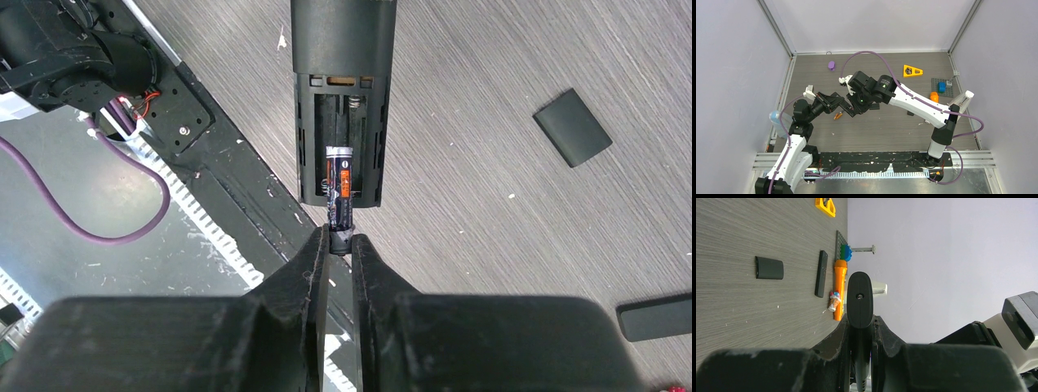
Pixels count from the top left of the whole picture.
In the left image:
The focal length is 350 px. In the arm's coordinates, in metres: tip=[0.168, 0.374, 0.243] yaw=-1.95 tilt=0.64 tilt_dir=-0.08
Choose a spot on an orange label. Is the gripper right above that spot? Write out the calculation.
Orange label: at (345, 179)
Where the gripper would land: (392, 154)
Error right in the picture ≈ 0.002 m
Error up in the picture ≈ 0.027 m, ignoring height (the point only appears below the landing spot because of the viewpoint)
Picture right, in the arm's axes = (cos(yaw), sin(yaw)) = (cos(-1.95), sin(-1.95)) = (-0.370, -0.929)
Picture up, in the arm's axes = (-sin(yaw), cos(yaw)) = (0.929, -0.370)
Move = error right * picture right + error up * picture up = 0.002 * (-0.370, -0.929) + 0.027 * (0.929, -0.370) = (0.024, -0.012) m
Target = tip + move = (0.168, 0.374) + (0.024, -0.012) = (0.192, 0.362) m
Distance to move = sqrt(0.024^2 + (-0.012)^2) = 0.027 m
Lined up (within 0.02 m)? 0.027 >= 0.02, so no
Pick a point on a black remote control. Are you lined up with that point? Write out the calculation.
Black remote control: at (338, 107)
Where the gripper would land: (392, 154)
Error right in the picture ≈ -0.003 m
Error up in the picture ≈ 0.054 m
Picture right, in the arm's axes = (cos(yaw), sin(yaw)) = (cos(-1.95), sin(-1.95)) = (-0.370, -0.929)
Picture up, in the arm's axes = (-sin(yaw), cos(yaw)) = (0.929, -0.370)
Move = error right * picture right + error up * picture up = -0.003 * (-0.370, -0.929) + 0.054 * (0.929, -0.370) = (0.051, -0.017) m
Target = tip + move = (0.168, 0.374) + (0.051, -0.017) = (0.219, 0.357) m
Distance to move = sqrt(0.051^2 + (-0.017)^2) = 0.054 m
Lined up (within 0.02 m)? 0.054 >= 0.02, so no
